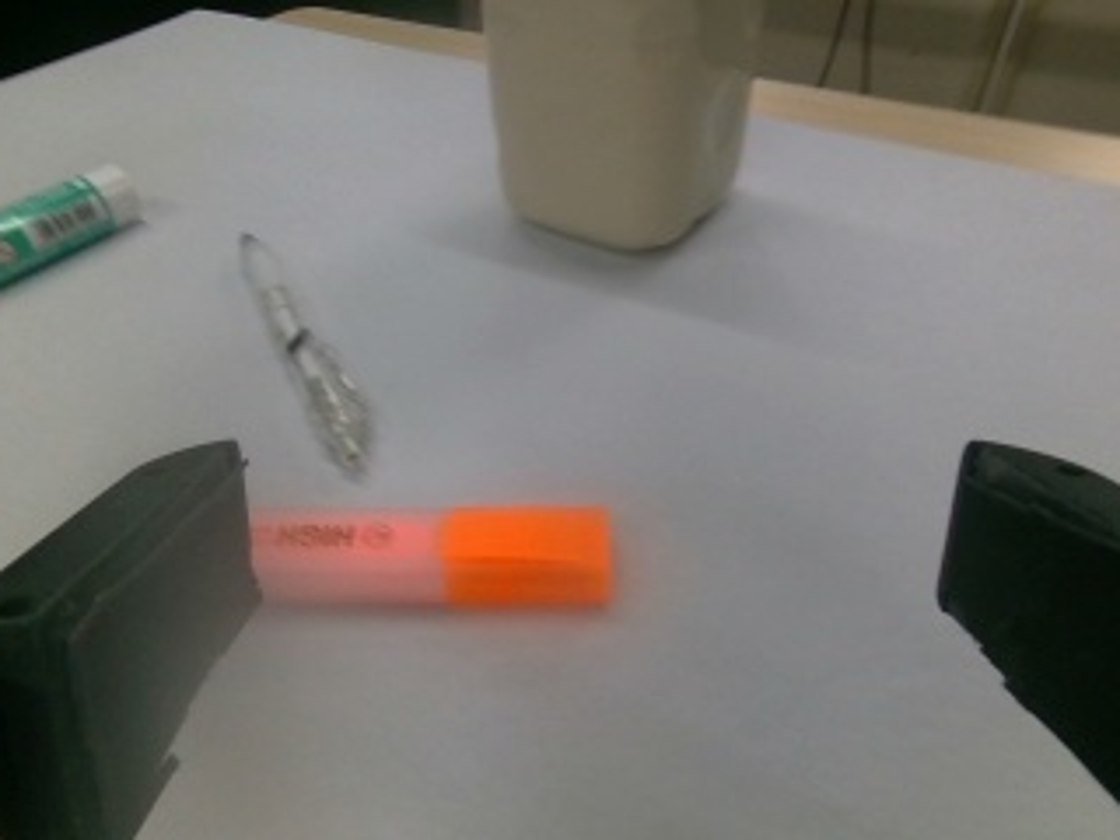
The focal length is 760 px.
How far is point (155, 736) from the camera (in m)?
0.070
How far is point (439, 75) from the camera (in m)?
0.448
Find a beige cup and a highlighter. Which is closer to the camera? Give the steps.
Beige cup: pixel (621, 75), depth ≈ 24.3 cm
Highlighter: pixel (523, 554), depth ≈ 17.9 cm
Compare the depths: 17.9 < 24.3
Closer: highlighter
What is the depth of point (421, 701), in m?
0.169
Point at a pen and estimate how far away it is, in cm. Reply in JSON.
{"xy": [337, 404], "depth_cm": 23.9}
